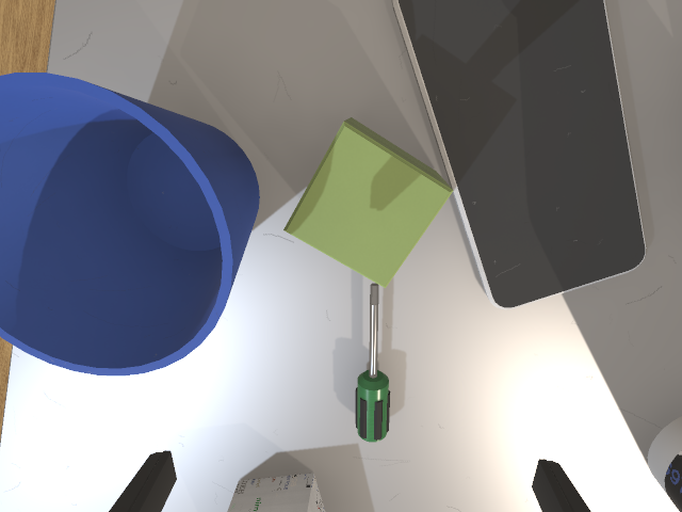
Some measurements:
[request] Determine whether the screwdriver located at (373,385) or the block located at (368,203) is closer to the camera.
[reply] The block.
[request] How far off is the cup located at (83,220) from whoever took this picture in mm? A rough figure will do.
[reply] Around 169 millimetres.
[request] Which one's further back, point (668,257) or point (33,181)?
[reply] Point (668,257).
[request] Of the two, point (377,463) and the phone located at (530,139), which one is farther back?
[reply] Point (377,463).
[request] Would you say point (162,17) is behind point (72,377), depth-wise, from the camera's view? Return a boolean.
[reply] False
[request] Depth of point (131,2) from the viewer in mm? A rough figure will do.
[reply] Around 166 millimetres.
